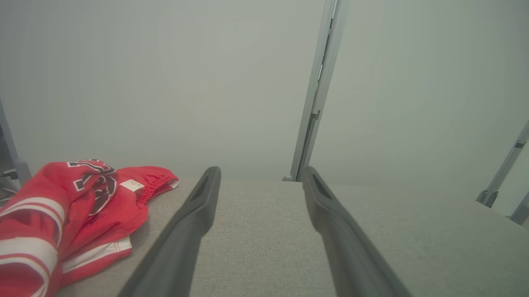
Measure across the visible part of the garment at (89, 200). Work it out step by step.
Actual size: about 13.3 cm
Edge pixels: (89, 160), (89, 274)
Apparent size = 274 - 160 = 114 px
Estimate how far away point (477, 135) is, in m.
0.81
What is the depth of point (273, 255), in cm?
26.7
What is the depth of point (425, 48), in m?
0.65
